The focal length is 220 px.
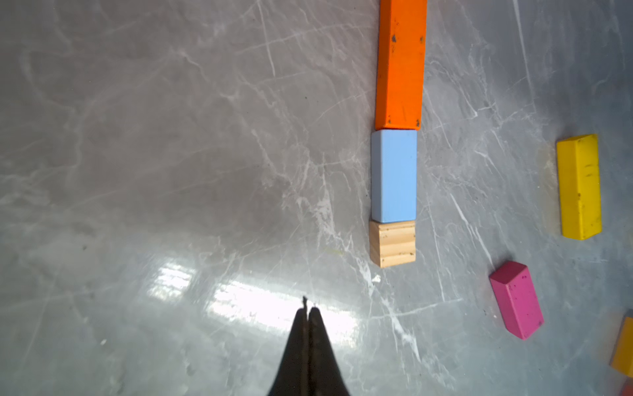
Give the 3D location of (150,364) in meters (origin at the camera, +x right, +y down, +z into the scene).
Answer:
(-0.099, 0.099, 0.138)

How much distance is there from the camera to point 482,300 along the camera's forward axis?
0.671 feet

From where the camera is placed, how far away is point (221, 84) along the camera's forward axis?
136mm

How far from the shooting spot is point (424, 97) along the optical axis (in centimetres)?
17.2

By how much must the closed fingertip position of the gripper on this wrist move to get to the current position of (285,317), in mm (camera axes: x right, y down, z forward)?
(-17, 31, 62)

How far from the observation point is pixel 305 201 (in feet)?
0.509

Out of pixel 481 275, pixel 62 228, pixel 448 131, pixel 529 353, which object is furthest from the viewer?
pixel 529 353

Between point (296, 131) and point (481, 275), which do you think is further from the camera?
point (481, 275)

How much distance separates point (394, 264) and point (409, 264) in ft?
0.098

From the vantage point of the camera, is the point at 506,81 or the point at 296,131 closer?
the point at 296,131

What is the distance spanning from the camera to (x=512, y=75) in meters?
0.193

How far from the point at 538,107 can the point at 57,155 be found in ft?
1.182

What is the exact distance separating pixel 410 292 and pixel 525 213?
0.450ft

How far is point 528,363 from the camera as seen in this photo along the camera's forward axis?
227 millimetres

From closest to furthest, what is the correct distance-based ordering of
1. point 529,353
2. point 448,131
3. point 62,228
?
point 62,228
point 448,131
point 529,353

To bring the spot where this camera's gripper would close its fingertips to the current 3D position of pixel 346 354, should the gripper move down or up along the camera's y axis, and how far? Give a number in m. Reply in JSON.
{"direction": "down", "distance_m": 0.066}

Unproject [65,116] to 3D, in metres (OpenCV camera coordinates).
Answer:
(-0.130, -0.039, 0.118)

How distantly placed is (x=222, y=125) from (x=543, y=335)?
0.358 meters

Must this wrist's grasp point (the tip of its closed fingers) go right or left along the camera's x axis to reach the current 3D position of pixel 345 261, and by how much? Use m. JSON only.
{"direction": "right", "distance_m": 0.027}

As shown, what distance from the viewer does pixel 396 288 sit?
0.179 metres

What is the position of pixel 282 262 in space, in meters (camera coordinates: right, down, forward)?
(-0.019, 0.044, 0.154)

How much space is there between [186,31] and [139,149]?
0.229 feet

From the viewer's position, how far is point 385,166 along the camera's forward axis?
0.152 m

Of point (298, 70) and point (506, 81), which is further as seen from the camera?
point (506, 81)

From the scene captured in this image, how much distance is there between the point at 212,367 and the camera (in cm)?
14.8

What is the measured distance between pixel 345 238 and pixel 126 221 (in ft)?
0.453

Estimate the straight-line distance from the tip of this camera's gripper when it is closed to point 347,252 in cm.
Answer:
7.7
